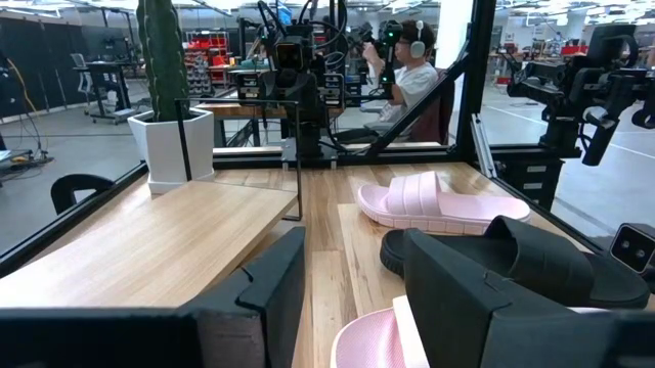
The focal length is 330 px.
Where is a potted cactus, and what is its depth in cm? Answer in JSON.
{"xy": [154, 124], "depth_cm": 55.8}
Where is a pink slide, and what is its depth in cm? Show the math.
Position in the image: (410, 204)
Edge pixels: (358, 194), (529, 211)
Span in pixels = √((529 - 358)² + (211 - 194)²) = 172 px
Real span ≈ 26.9 cm
Distance = focal length × real span / span in pixels = 330 × 26.9 / 172 = 51.6 cm
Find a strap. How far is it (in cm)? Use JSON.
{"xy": [551, 269], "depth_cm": 32.0}
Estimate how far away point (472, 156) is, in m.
0.77
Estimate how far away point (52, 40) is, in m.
4.43
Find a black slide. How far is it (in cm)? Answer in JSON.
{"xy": [580, 279], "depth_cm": 30.9}
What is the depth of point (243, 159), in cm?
77.4
